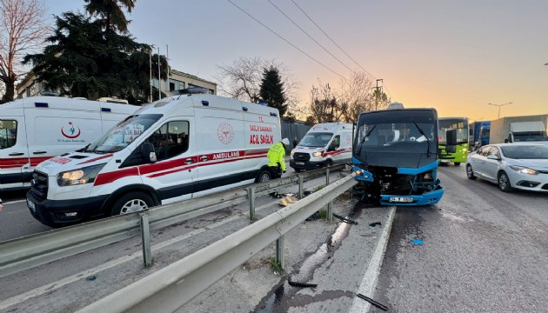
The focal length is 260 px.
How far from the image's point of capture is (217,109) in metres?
6.53

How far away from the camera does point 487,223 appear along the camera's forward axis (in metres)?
5.40

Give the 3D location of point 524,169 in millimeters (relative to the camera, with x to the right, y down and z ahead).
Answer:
(7455, 401, 7668)

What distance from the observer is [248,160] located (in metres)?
7.47

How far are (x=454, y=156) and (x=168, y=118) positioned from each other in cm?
1712

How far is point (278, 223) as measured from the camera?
3.07m

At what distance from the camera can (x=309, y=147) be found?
42.3ft

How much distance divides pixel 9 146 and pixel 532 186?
1517 cm

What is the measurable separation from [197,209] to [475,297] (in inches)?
147

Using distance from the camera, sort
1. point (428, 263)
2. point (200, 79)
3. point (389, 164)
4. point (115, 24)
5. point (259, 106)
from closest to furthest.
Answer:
point (428, 263) → point (389, 164) → point (259, 106) → point (115, 24) → point (200, 79)

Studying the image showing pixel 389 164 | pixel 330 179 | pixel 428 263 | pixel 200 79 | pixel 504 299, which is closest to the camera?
pixel 504 299

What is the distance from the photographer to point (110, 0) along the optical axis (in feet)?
66.2

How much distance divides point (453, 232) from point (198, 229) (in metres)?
4.81

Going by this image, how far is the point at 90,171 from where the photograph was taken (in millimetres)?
4328

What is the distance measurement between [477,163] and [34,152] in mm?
15586

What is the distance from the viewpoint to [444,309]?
264 cm

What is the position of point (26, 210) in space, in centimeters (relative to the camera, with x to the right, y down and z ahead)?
(-599, 132, 625)

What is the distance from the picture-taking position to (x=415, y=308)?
265cm

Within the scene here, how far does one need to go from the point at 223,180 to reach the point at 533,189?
8.86 metres

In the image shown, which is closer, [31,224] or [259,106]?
[31,224]

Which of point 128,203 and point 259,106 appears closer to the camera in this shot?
point 128,203

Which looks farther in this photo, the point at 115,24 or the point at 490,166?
the point at 115,24

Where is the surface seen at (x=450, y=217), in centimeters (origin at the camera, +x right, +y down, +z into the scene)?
(393, 137, 576)
